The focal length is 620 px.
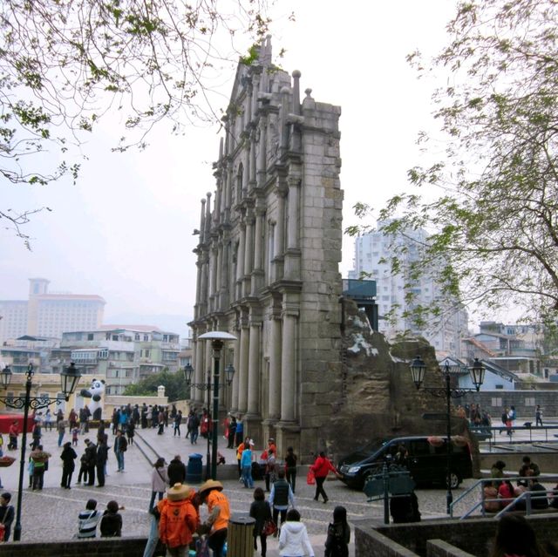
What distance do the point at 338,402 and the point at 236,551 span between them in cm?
1417

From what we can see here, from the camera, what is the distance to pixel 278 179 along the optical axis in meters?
24.9

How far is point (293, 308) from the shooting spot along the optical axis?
23266mm

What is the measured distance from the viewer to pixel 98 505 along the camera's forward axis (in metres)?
15.6

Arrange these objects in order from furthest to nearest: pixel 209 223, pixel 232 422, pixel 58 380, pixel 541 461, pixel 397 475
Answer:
pixel 58 380 > pixel 209 223 > pixel 232 422 > pixel 541 461 > pixel 397 475

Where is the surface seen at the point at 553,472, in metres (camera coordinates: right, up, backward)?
(9.84, -6.97, -22.12)

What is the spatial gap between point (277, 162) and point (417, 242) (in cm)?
1152

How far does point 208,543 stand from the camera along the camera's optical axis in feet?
28.1

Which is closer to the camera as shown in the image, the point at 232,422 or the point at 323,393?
the point at 323,393

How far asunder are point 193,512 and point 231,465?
485 inches

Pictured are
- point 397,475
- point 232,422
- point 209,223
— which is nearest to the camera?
point 397,475

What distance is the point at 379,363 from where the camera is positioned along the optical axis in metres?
23.5

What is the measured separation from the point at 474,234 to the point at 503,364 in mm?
60033

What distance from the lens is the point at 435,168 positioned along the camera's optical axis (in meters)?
14.0

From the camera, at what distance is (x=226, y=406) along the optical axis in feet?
109

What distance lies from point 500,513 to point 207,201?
3267cm

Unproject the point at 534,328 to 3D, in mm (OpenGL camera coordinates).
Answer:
(6296, -1227, -15227)

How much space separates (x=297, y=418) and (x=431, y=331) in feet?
31.8

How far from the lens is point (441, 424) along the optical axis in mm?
21875

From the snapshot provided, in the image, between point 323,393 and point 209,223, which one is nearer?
point 323,393

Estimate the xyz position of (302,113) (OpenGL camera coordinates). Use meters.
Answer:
(0.93, 6.63, -24.81)

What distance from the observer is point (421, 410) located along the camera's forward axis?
2273 cm

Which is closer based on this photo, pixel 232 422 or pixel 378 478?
pixel 378 478
